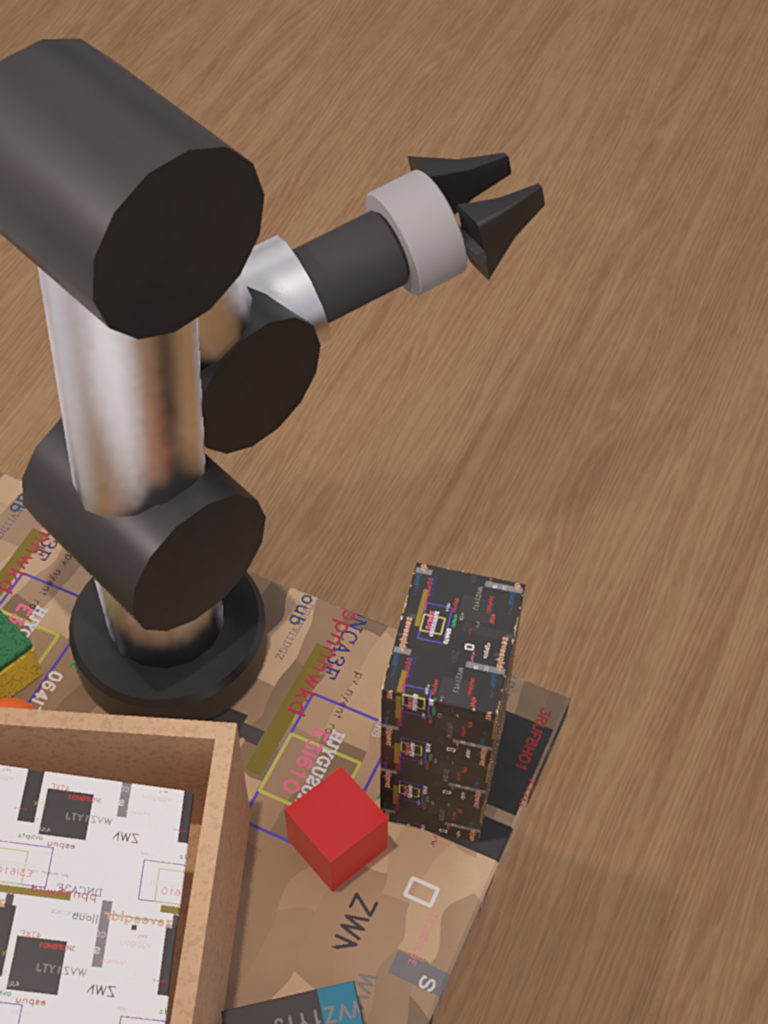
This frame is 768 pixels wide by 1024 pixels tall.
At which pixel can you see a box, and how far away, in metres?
(447, 699), 0.771 metres

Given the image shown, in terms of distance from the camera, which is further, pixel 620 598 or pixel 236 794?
pixel 620 598

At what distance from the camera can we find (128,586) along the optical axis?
80.3 centimetres

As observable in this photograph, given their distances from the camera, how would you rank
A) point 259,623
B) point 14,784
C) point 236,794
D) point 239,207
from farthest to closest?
point 259,623, point 236,794, point 14,784, point 239,207

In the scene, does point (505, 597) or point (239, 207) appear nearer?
point (239, 207)

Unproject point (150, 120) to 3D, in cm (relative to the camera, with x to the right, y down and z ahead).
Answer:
(-10.2, -17.1, 62.9)

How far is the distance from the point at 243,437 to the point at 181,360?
17.2 cm

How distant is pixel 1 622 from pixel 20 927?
27.4 centimetres

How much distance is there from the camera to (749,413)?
1.910 m

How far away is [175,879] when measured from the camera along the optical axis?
0.752 meters

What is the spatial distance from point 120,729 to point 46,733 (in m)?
0.044

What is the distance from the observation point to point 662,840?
1.547m

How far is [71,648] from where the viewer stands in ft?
3.095

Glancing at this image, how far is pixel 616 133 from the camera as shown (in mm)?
2253

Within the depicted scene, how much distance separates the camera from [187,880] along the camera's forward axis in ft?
2.882

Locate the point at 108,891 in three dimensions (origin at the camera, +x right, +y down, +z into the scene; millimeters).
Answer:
(-142, 195, 739)

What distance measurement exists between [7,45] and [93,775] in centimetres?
183.7

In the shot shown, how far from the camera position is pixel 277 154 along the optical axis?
2.217 m
